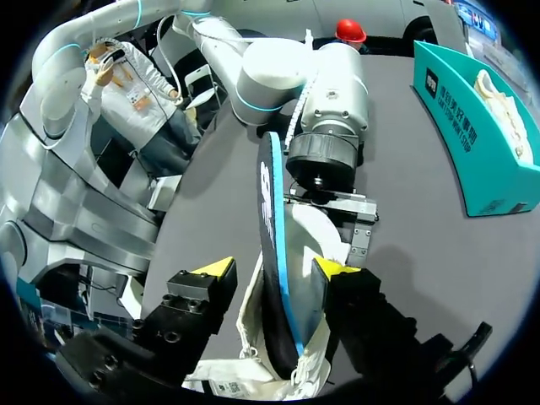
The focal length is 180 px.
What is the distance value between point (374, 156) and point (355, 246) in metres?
0.170

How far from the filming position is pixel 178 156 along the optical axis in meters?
1.028

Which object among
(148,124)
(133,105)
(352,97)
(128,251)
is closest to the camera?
(352,97)

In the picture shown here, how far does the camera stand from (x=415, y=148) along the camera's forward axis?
0.235 metres

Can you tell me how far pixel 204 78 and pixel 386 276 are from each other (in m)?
2.478

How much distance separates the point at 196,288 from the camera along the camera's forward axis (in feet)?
0.235

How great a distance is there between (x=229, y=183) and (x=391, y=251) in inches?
12.24

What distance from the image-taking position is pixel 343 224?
0.232 m

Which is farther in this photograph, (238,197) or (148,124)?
(148,124)

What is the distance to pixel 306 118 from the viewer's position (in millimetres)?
219

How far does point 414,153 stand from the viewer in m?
0.232

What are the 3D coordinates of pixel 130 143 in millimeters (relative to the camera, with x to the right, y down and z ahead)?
(-894, -328, 833)

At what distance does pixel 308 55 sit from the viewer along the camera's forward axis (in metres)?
0.207

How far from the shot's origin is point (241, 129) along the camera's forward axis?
1.437ft

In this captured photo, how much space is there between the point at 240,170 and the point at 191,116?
157.9 centimetres

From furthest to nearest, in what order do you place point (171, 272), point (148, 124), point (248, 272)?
point (148, 124), point (171, 272), point (248, 272)

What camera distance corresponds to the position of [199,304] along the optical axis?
0.067m

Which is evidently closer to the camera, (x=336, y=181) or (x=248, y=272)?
(x=336, y=181)

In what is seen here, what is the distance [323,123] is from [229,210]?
219 mm

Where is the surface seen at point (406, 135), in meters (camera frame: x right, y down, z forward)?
(0.254, -0.112, 0.253)

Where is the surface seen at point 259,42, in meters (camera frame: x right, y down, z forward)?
(-0.019, -0.229, 0.196)

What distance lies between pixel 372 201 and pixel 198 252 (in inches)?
11.67
